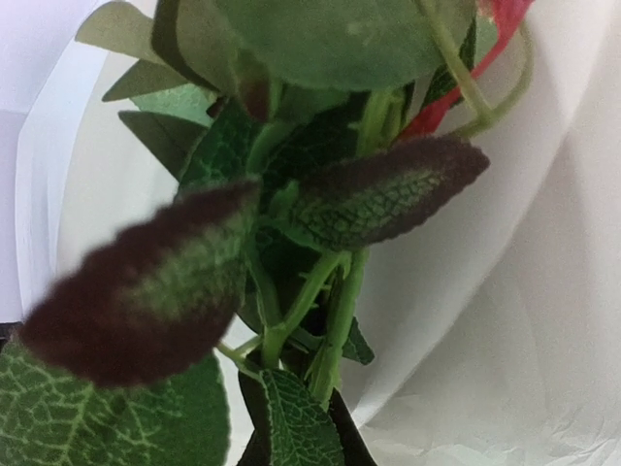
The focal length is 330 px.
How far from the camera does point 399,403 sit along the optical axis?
0.287 feet

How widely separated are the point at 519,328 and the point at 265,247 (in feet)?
0.215

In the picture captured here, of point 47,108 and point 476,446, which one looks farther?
point 47,108

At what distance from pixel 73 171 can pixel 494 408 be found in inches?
11.72

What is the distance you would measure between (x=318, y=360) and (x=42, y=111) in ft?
1.487

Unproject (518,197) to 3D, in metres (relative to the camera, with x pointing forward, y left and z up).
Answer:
(0.070, -0.052, 0.009)

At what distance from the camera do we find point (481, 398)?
74 millimetres

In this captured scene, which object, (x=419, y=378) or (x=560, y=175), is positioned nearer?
(x=560, y=175)

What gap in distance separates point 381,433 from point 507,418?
39mm

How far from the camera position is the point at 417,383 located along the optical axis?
0.277 ft

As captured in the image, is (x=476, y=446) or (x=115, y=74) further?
(x=115, y=74)

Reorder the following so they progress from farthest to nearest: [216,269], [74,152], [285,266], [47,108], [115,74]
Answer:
[47,108] → [74,152] → [115,74] → [285,266] → [216,269]

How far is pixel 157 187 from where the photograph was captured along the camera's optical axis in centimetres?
14.9

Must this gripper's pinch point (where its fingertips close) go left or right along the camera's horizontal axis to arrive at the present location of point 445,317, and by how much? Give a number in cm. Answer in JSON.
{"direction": "right", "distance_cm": 3.5}

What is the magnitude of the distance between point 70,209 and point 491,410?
294 millimetres

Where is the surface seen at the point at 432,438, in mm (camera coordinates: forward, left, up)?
(81, -38, -60)

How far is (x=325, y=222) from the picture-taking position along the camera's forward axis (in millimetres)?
62

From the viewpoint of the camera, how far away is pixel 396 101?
2.36 inches

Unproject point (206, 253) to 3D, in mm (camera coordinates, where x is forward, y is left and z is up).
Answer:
(49, 15, -3)

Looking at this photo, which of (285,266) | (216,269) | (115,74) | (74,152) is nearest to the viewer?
(216,269)

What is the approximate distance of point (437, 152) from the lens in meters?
0.061

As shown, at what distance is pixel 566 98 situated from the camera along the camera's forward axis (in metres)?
0.061

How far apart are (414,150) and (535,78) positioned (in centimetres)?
4.5

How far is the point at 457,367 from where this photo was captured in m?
0.078

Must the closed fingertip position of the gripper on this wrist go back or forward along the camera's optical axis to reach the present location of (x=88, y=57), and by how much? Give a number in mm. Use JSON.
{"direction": "forward", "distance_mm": 125}

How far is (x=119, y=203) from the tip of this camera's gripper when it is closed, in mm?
149

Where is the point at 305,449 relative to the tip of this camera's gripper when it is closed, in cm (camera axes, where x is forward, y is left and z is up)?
(-3.4, 0.2, 0.6)
